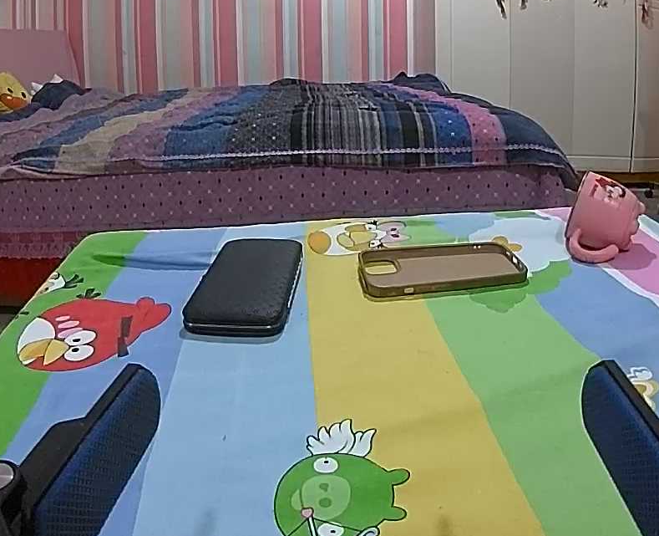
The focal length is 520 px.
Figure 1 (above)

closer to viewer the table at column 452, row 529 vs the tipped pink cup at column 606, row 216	The table.
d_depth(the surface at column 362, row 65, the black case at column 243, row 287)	258 cm.
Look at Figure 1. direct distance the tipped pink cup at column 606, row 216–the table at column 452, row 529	38 cm.
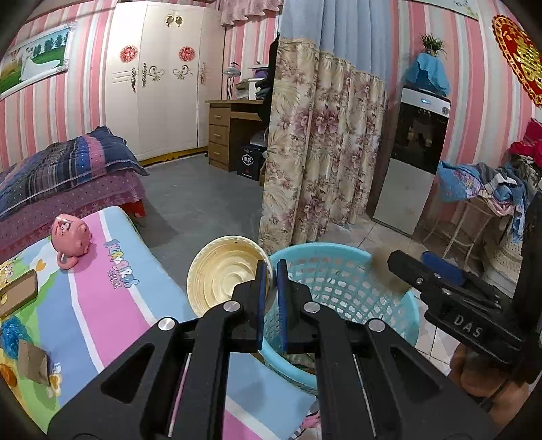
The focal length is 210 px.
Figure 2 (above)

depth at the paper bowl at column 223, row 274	14 cm.
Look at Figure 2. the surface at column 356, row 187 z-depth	115 cm.
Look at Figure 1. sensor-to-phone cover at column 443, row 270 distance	47 cm.
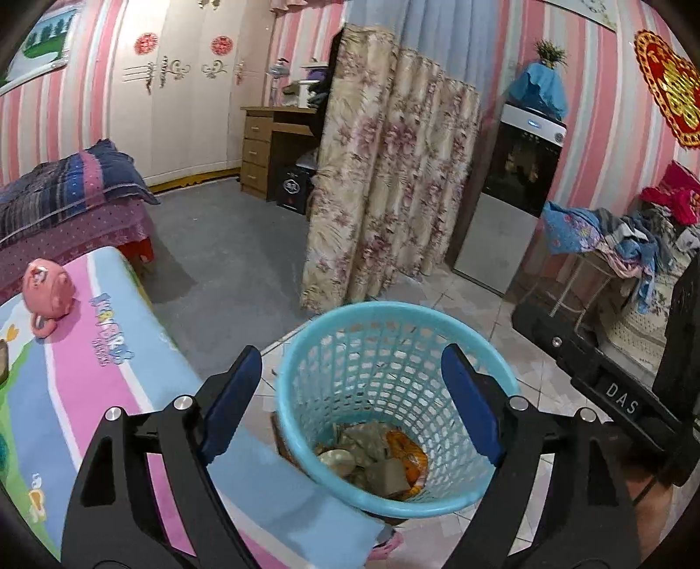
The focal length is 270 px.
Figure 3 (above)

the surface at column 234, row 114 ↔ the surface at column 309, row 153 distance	107 cm.
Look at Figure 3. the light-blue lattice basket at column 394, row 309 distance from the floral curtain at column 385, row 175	56 cm.
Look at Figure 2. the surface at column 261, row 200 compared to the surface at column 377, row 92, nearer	The surface at column 377, row 92.
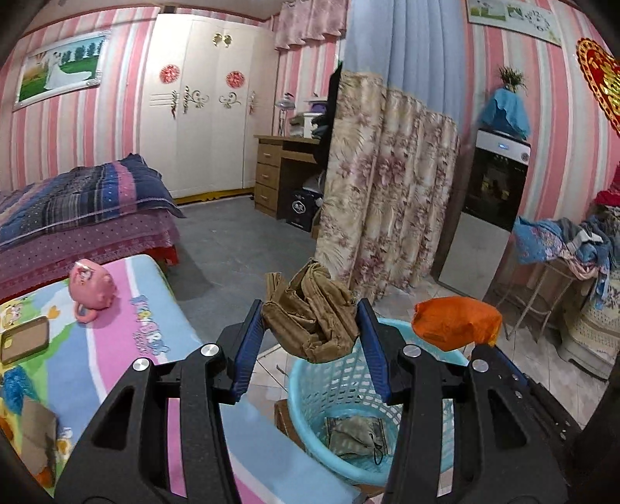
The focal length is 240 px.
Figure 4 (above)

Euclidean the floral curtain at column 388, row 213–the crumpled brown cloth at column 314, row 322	84 cm.
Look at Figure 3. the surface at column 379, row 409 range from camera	42 cm.
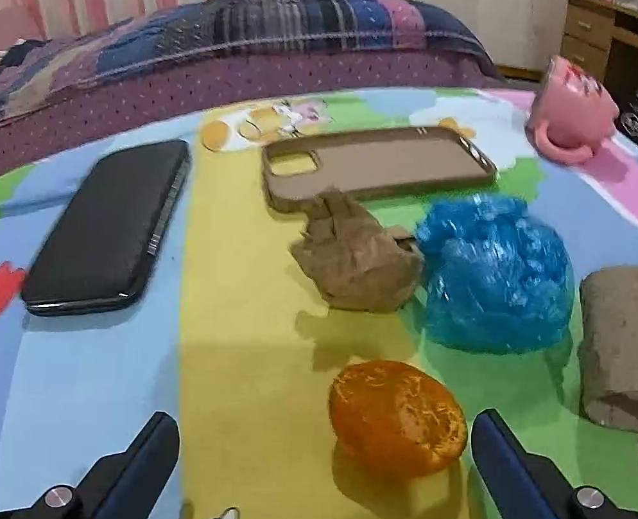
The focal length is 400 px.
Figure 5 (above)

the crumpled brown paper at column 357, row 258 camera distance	15 cm.
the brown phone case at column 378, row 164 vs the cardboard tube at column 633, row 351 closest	The cardboard tube.
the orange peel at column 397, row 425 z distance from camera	10 cm.
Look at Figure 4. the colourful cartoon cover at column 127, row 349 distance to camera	23 cm.
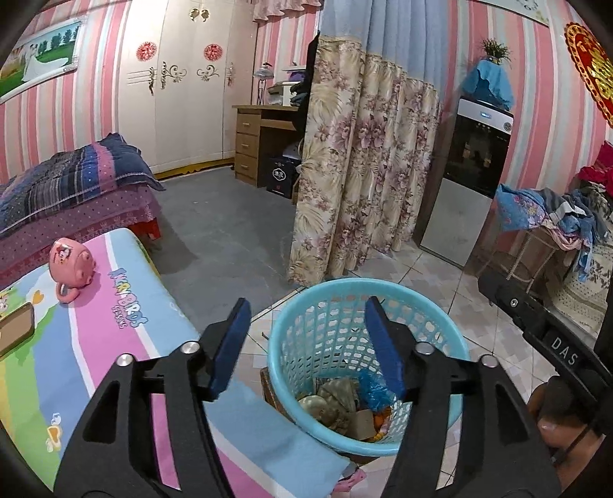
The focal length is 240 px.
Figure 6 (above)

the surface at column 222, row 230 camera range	140 cm.
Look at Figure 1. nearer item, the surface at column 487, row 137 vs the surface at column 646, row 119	The surface at column 487, row 137.
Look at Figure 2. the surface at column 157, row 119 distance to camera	203 cm.
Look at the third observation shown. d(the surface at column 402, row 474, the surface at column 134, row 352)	37 cm.
